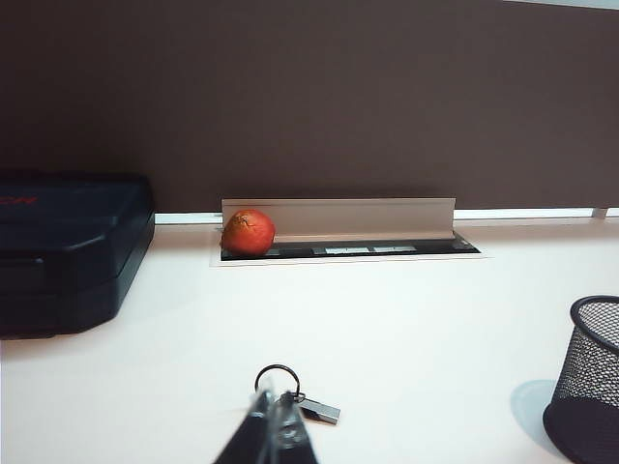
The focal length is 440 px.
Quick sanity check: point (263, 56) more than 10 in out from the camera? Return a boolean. True
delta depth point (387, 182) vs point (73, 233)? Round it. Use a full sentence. Subtracting the depth of point (73, 233) from that of point (387, 182) gives 12 in.
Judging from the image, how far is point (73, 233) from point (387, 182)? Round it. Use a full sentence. Point (387, 182) lies at a distance from point (73, 233) of about 18 in.
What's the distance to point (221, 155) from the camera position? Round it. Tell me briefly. Point (221, 155) has a depth from the camera of 25 in.
